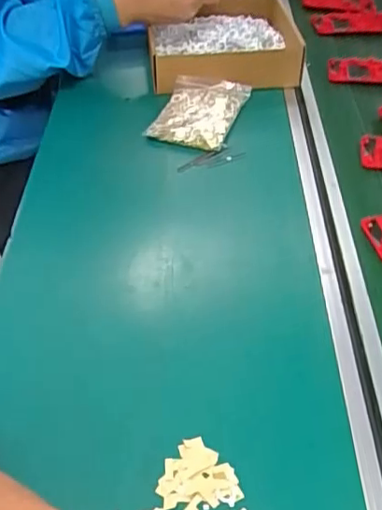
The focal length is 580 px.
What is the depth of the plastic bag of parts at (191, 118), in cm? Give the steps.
Opposite edges: (144, 134), (251, 88)
Real size ≈ 14.7 cm
Size in pixels = √((251 − 144)² + (134 − 88)²) = 116 px
Distance = focal length × real size ÷ size in pixels = 580 × 14.7 ÷ 116 = 73.5 cm
